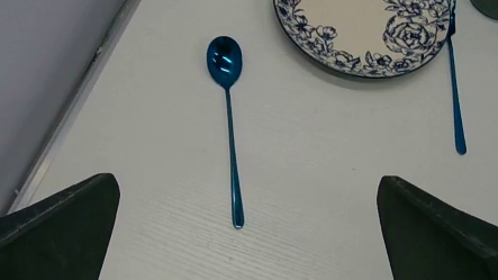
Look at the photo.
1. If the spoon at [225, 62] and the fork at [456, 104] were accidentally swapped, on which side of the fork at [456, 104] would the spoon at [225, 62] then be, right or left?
right
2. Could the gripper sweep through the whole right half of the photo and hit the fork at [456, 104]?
yes
